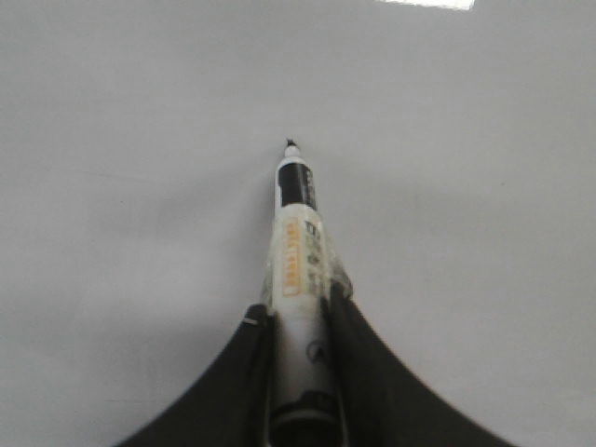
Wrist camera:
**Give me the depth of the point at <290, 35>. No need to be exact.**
~19 centimetres

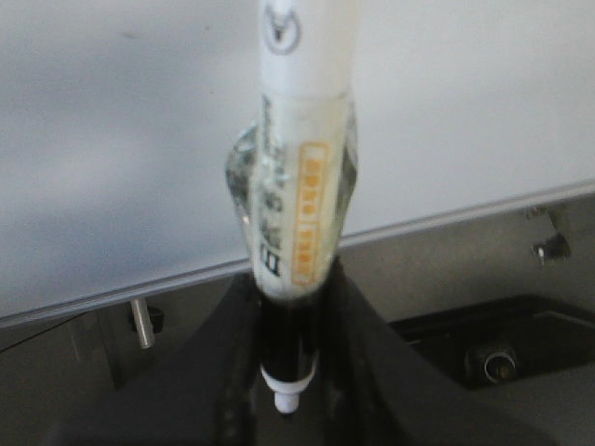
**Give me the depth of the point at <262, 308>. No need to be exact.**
~11 centimetres

